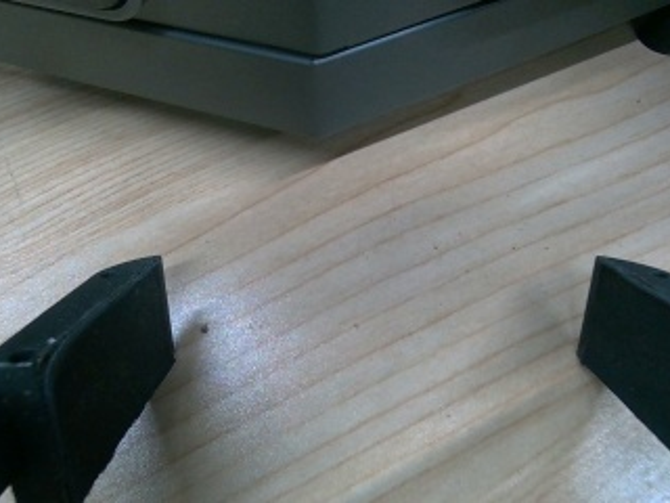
**Question:** Which is nearer in depth, the spot at x=620, y=483 or the spot at x=612, y=332?
**Answer:** The spot at x=612, y=332

**Question:** Of the two, the spot at x=557, y=451 and the spot at x=650, y=237, which is closest to the camera?
**Answer:** The spot at x=557, y=451

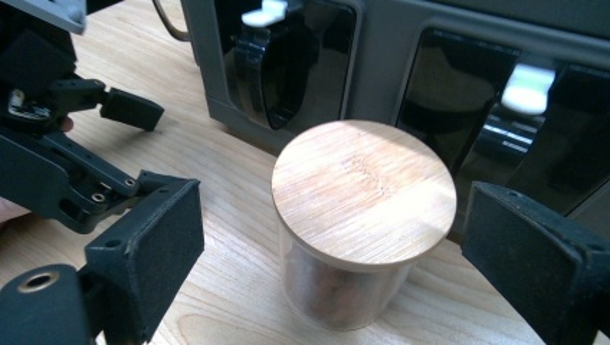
**Question:** Which is nearer in depth, the spot at x=246, y=59 or the spot at x=281, y=210?
**Answer:** The spot at x=281, y=210

**Question:** Of the two, the spot at x=379, y=298 and the spot at x=356, y=102, which is closest to the camera?
**Answer:** The spot at x=379, y=298

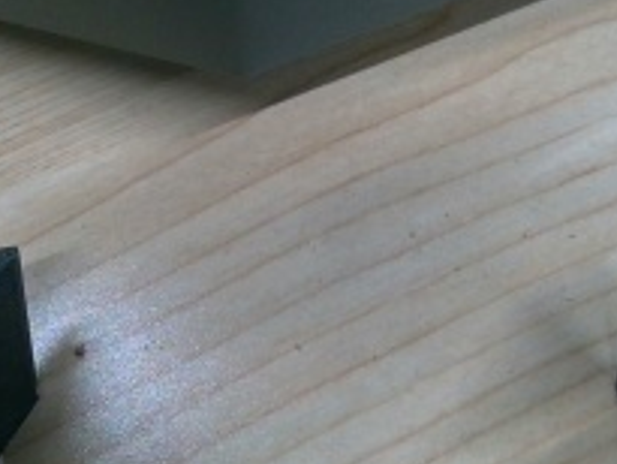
**Question:** Which is nearer in depth, the spot at x=380, y=302 or the spot at x=600, y=64?
**Answer:** The spot at x=380, y=302

**Question:** Of the two, the spot at x=495, y=122 and the spot at x=269, y=366, which is closest to the camera?
**Answer:** The spot at x=269, y=366

